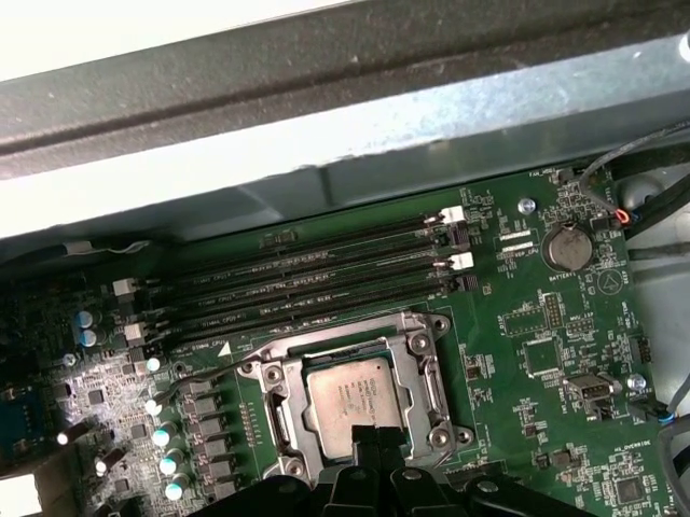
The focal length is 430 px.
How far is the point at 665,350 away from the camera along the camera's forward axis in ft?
0.711

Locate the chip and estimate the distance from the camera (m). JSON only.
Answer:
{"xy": [350, 402], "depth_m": 0.195}

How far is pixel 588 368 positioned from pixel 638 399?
0.095ft

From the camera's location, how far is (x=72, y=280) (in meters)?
0.202

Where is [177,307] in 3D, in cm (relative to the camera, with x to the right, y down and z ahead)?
(-7.9, 2.0, 20.1)

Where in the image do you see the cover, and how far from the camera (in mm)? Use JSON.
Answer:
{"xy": [283, 409], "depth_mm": 196}

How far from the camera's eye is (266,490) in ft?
0.321

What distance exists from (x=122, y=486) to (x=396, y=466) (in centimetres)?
15.8

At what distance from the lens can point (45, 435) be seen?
20.2cm

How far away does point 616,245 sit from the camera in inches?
7.98

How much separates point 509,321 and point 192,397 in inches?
6.12

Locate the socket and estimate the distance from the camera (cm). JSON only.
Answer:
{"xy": [423, 330], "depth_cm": 19.8}

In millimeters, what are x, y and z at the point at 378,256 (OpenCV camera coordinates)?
(16, -3, 200)

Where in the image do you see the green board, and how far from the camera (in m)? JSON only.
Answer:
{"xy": [540, 323], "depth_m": 0.203}

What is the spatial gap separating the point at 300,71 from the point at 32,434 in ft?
0.753

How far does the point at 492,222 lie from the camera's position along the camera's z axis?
20.2 cm

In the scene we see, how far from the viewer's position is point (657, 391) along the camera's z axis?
216 mm

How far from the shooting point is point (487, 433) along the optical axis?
0.670 feet
